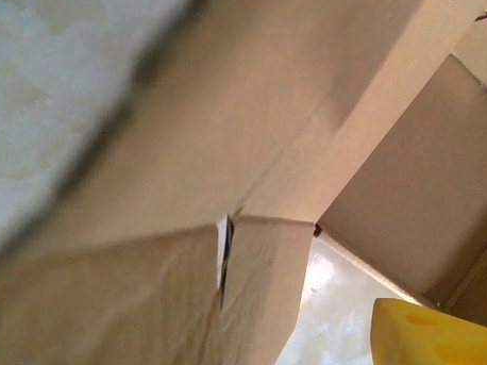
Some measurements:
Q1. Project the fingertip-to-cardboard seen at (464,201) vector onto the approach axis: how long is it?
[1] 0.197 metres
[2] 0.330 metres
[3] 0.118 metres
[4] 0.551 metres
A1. 1

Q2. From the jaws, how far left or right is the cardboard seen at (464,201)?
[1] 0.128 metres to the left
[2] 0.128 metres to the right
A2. 2

